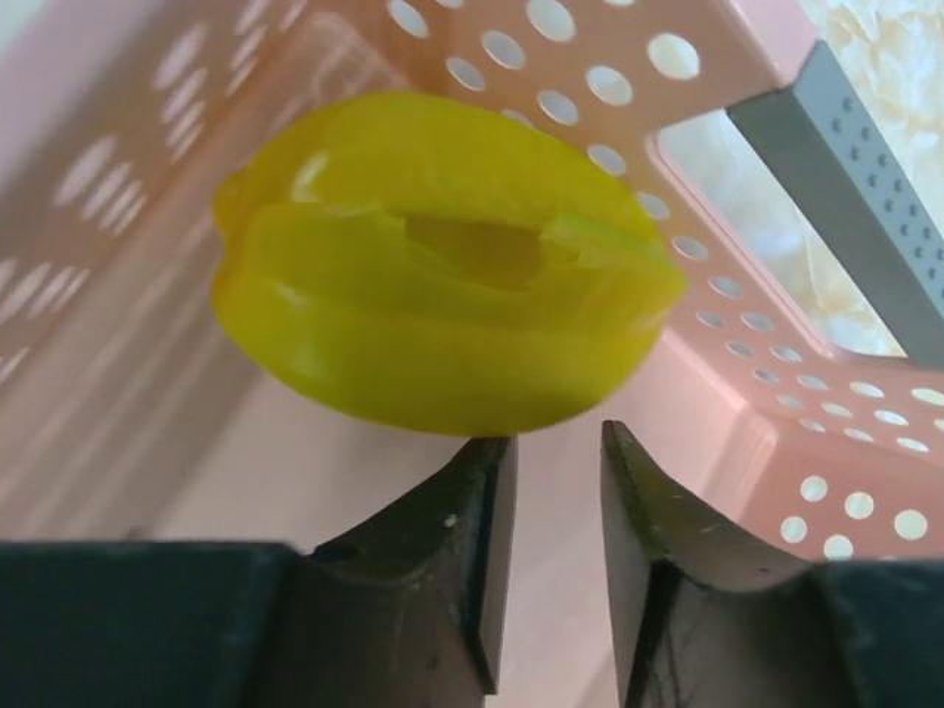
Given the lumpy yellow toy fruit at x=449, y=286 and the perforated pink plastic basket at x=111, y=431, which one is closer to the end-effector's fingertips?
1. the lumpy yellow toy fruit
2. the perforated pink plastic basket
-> 1
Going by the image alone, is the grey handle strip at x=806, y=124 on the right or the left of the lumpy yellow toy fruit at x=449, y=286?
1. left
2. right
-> 2
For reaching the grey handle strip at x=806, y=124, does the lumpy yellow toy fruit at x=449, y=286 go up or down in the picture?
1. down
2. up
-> 2
